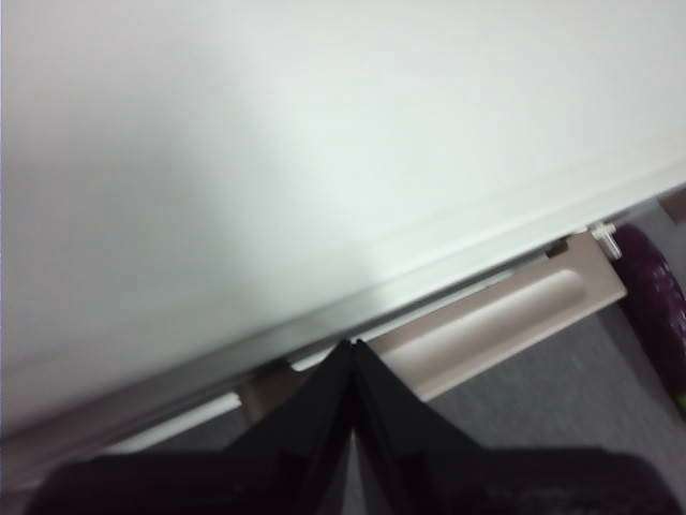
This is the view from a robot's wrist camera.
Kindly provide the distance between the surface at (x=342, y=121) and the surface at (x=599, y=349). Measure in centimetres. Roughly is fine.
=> About 33 cm.
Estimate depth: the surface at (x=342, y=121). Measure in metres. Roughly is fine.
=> About 0.15 m.
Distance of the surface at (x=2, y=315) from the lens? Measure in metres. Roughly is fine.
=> About 0.11 m.
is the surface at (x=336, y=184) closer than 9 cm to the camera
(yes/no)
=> No.
